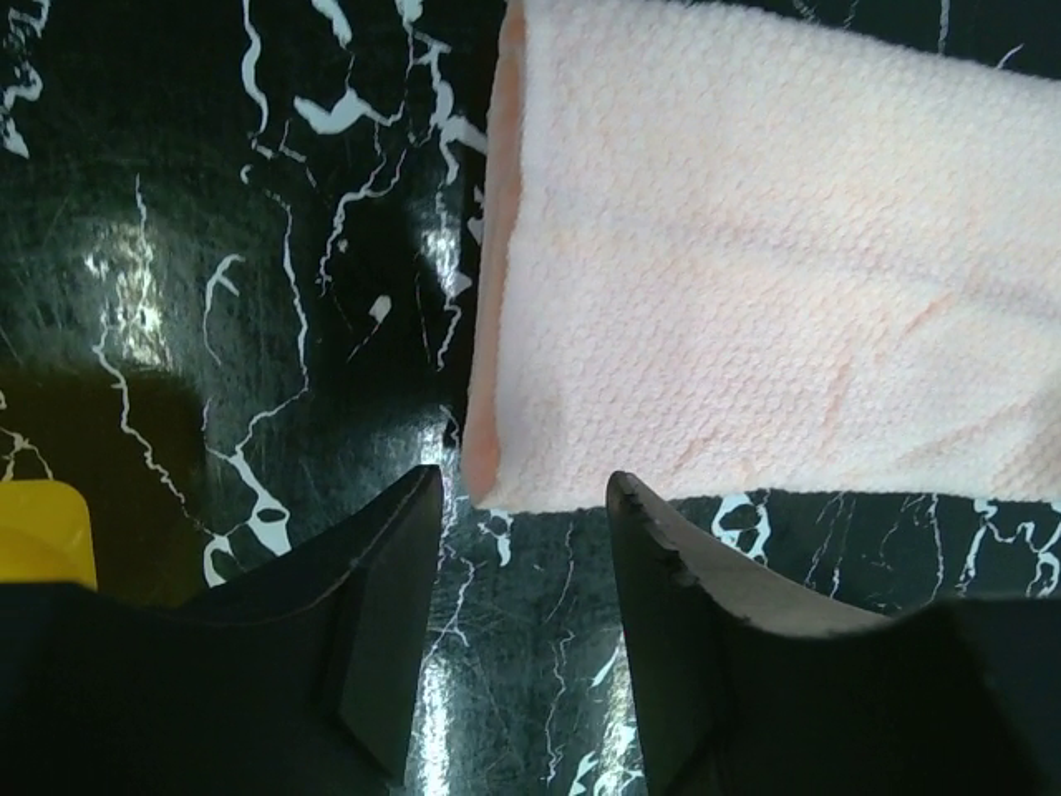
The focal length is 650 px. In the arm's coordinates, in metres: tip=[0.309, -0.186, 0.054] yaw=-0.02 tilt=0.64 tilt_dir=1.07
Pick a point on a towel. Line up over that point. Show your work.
Towel: pixel (771, 244)
Where the gripper would land: (501, 457)
Offset right in the image ≈ 0.079 m
Offset up in the image ≈ 0.054 m
Image right, in the arm's axes = (cos(yaw), sin(yaw)) = (cos(-0.02), sin(-0.02)) = (1.000, -0.020)
Image up, in the arm's axes = (-sin(yaw), cos(yaw)) = (0.020, 1.000)
Move = offset right · image right + offset up · image up = 0.079 · (1.000, -0.020) + 0.054 · (0.020, 1.000) = (0.080, 0.052) m
Target = tip + move = (0.309, -0.186) + (0.080, 0.052) = (0.389, -0.134) m
Distance to move = √(0.080² + 0.052²) = 0.095 m
Lined up to begin with (within 0.02 m)? 0.095 ≥ 0.02, so no
